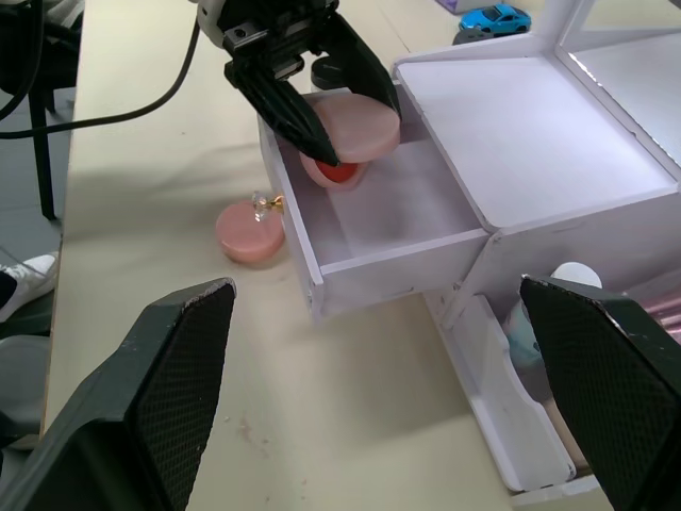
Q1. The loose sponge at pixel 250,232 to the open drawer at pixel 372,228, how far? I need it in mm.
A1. 119 mm

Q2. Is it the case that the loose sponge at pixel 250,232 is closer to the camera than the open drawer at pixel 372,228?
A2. nope

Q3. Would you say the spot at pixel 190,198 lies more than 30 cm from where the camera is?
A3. yep

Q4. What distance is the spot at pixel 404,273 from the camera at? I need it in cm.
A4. 21.5 cm

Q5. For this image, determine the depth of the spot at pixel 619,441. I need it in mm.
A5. 68 mm

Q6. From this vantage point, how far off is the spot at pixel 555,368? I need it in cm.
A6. 9.0 cm

